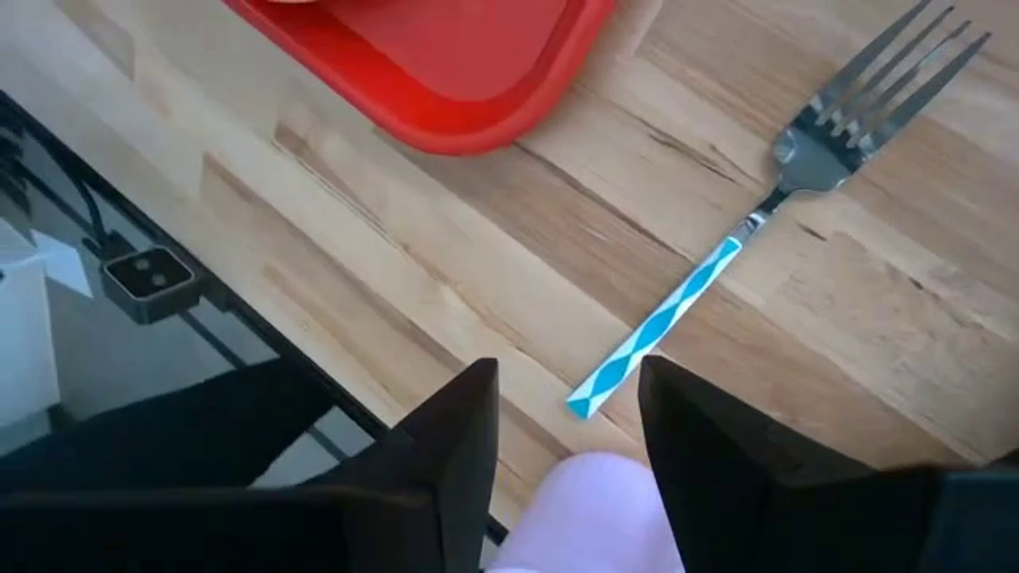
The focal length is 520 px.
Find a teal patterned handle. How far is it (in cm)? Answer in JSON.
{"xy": [593, 392], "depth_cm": 26.0}
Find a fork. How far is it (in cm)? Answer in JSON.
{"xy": [844, 126], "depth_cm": 17.9}
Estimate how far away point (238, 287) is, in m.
0.377
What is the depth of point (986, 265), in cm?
17.8
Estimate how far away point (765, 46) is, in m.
0.182
